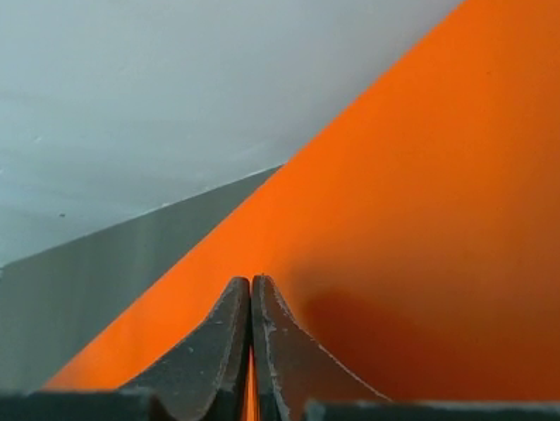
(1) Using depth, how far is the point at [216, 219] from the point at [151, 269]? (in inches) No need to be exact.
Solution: 3 inches
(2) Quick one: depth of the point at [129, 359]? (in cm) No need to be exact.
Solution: 20 centimeters
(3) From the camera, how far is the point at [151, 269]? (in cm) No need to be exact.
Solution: 35 centimeters
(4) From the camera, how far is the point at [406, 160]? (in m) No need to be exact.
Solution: 0.13 meters
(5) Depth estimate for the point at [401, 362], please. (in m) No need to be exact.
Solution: 0.11 meters
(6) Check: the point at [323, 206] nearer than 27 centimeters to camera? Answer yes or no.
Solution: yes
